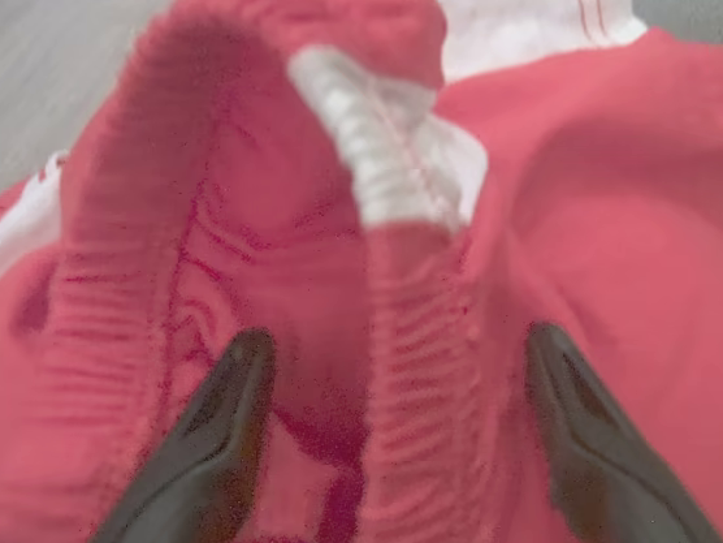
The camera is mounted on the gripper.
Tell me how far it is between the garment at pixel (630,223) and the ribbed waistband at pixel (411,445). (in metres) 0.076 m.
Give me the range from the camera to the garment at pixel (630,223). (in metres) 0.126 m.
Looking at this photo, what's the depth of the point at (232,439), in metres? 0.084 m.
Of the two, the ribbed waistband at pixel (411,445) and the point at (12,134), which one is farther back? The point at (12,134).
